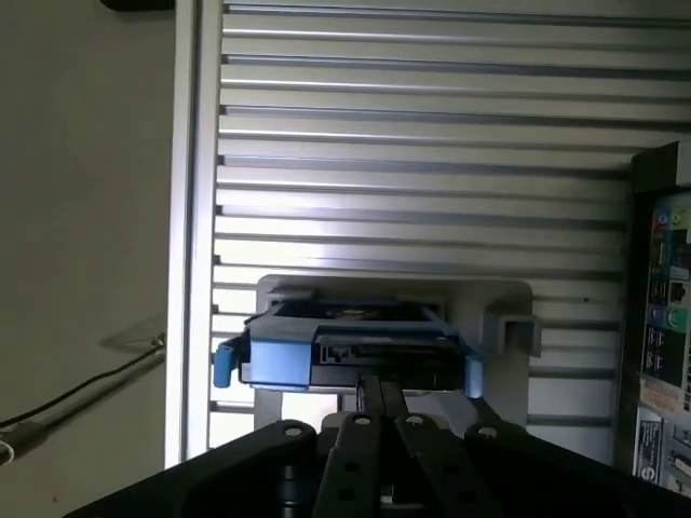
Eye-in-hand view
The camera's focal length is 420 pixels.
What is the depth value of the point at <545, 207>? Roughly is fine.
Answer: 0.33 meters
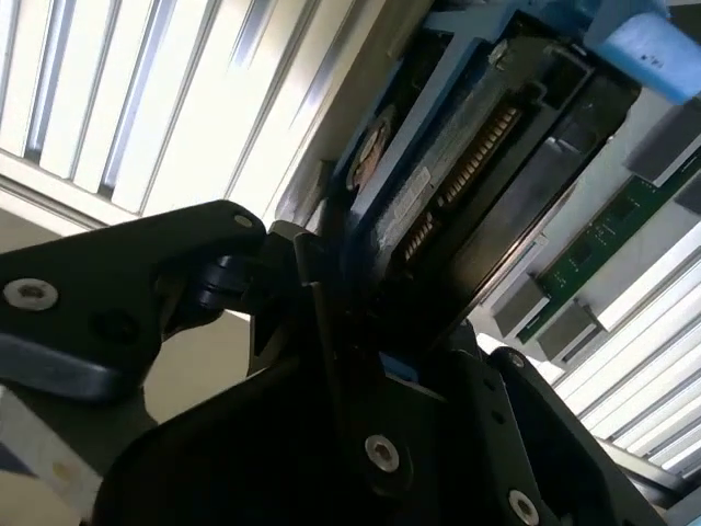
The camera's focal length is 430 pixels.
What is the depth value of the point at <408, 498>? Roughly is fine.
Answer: 0.06 meters
